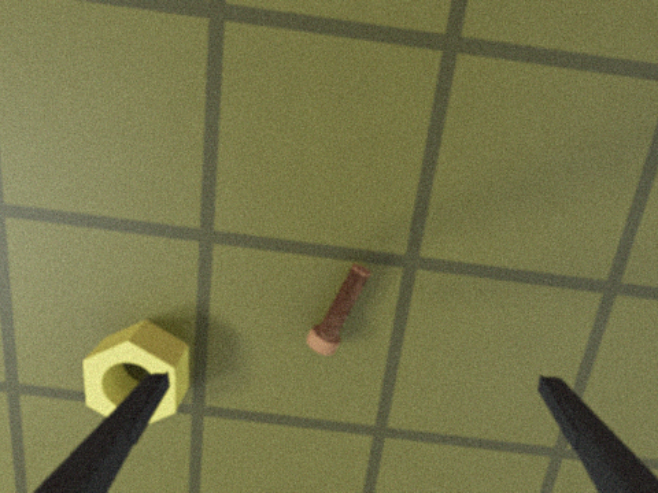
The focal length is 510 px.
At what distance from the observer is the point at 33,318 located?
0.16 meters

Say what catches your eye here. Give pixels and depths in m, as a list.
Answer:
- bolt (337, 312): 0.144 m
- nut (143, 351): 0.143 m

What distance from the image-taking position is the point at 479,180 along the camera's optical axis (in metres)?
0.14

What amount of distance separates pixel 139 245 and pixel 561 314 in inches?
4.95

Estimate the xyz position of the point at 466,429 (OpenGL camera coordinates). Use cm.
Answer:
(4.5, -5.9, -16.3)

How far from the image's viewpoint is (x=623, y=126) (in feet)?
0.43

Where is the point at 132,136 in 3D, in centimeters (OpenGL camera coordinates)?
(-5.3, 3.0, -13.8)

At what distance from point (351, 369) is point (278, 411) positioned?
0.03 metres

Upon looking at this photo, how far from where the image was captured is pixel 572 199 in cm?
13.8

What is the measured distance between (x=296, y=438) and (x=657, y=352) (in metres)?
0.12

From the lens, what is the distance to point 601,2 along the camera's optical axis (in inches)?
4.83

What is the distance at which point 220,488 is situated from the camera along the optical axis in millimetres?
174

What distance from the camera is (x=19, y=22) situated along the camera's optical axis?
0.426 feet

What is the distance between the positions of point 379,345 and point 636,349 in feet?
0.26

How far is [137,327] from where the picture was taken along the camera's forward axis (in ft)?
0.49
